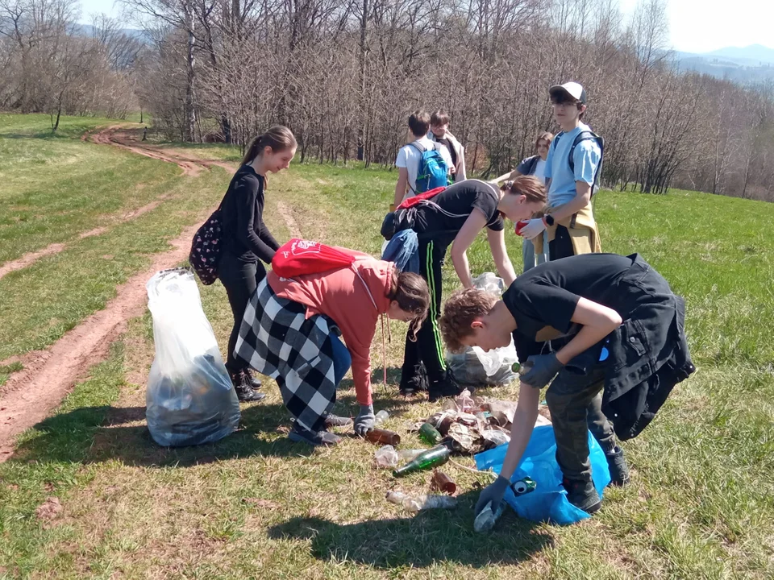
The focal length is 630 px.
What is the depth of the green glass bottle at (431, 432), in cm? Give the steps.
Edges: (420, 426), (439, 441)
Real span ≈ 15.2 cm
Span in pixels = √((439 - 420)² + (441 - 426)²) = 24 px
Distance = focal length · real span / span in pixels = 630 · 15.2 / 24 = 399.0 cm
